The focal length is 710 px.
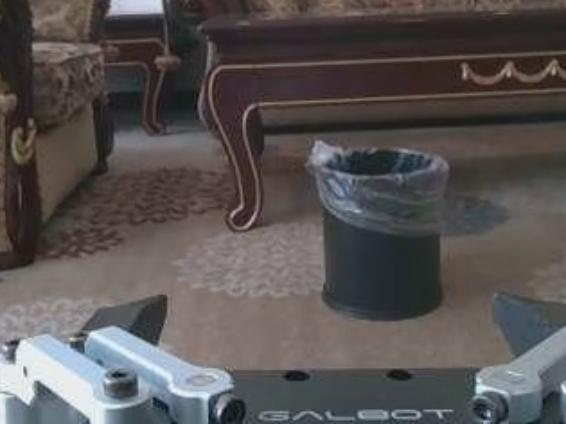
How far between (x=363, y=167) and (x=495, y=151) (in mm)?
1225

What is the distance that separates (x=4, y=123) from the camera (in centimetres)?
147.9

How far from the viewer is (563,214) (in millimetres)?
1773

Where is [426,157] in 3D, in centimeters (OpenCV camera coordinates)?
(27.2, -10.5, 133.2)

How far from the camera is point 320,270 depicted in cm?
149.9

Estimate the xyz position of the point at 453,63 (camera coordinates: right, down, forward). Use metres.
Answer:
(0.408, -0.355, 1.660)

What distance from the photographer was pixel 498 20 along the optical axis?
152.8cm

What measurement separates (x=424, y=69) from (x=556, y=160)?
867 millimetres

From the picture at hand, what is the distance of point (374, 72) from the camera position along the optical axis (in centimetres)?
165.9

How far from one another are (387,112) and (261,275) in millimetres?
1533

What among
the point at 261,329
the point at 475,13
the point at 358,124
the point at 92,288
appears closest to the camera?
the point at 261,329

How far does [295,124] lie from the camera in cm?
286.3

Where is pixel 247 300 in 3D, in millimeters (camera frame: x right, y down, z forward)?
(-67, 166, 1369)

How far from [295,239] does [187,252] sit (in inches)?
10.02

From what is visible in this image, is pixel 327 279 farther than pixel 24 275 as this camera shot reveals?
No

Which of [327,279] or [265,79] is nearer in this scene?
[327,279]

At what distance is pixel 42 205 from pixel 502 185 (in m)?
1.250

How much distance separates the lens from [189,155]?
8.490 feet

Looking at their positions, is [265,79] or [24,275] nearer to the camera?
[24,275]

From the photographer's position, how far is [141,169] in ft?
7.884

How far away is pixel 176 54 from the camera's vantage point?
2934 millimetres

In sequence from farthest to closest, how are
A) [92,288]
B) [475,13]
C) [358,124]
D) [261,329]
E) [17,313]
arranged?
[358,124], [475,13], [92,288], [17,313], [261,329]

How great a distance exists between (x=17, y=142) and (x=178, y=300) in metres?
0.505
